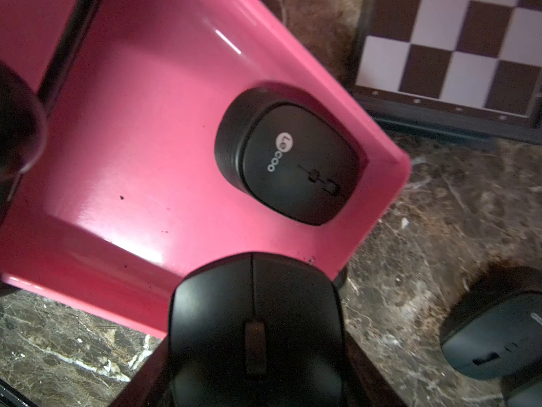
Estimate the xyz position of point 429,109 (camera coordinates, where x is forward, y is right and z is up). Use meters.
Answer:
(0.158, 0.103, 0.057)

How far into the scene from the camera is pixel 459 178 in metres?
0.20

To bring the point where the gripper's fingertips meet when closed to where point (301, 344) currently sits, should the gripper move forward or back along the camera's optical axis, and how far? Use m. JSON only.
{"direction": "back", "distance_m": 0.029}

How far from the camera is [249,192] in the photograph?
0.423ft

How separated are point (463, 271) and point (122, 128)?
28.2 centimetres

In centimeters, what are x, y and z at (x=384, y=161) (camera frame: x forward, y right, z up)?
(15.4, 7.2, 2.5)

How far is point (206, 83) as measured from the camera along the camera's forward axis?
133mm

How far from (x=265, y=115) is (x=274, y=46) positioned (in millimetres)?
31

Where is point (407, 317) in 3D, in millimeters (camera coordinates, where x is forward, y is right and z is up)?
(214, 122, -96)

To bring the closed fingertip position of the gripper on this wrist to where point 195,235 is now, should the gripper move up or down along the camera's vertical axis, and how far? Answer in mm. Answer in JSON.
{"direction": "up", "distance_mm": 32}

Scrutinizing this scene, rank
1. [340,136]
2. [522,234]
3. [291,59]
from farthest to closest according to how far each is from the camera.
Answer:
[522,234]
[340,136]
[291,59]

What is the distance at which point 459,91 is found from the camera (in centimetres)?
15.8

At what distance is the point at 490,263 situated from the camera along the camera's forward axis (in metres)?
0.21

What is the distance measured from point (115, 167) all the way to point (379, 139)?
15.7 cm

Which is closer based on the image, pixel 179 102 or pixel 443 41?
pixel 179 102

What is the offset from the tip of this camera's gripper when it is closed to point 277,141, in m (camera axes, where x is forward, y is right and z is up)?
(0.030, 0.009, 0.084)

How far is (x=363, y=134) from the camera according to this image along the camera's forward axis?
143 mm

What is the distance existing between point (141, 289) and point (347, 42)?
0.23m

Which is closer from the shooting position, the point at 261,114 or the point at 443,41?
the point at 261,114

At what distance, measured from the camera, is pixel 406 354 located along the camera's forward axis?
0.22m

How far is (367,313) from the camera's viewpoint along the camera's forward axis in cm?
21.4

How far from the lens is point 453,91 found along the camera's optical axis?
0.16 metres

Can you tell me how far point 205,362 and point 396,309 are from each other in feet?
0.68

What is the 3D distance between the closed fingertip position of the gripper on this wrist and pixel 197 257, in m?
0.08

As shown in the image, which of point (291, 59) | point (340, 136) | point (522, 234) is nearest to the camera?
point (291, 59)

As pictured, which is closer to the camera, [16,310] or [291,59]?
[291,59]

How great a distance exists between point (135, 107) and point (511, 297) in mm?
291
